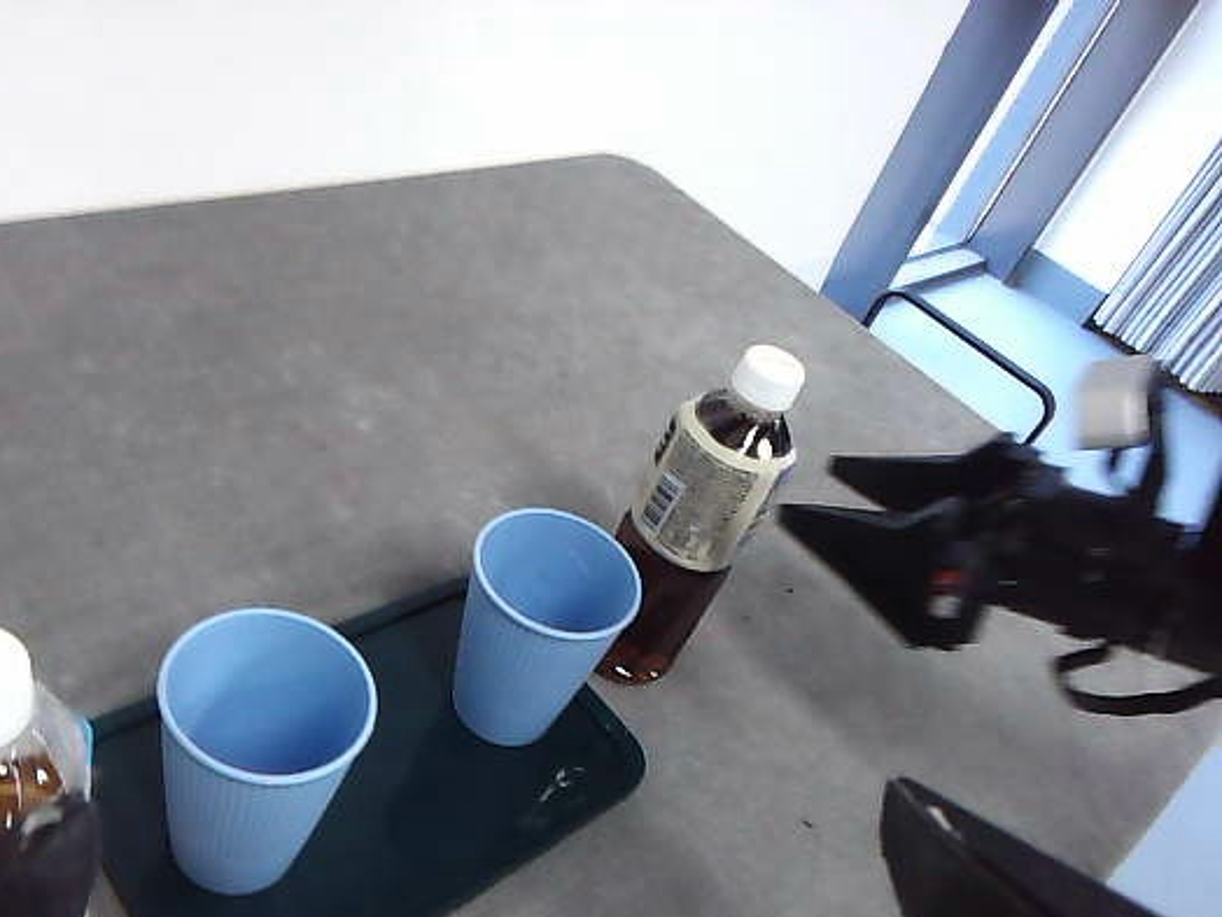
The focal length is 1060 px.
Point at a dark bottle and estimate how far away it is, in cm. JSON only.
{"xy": [721, 456], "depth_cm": 51.2}
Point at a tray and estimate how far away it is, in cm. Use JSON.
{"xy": [437, 810], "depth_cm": 52.7}
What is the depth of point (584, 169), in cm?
112.7
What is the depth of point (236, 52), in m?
0.798
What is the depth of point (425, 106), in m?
0.962
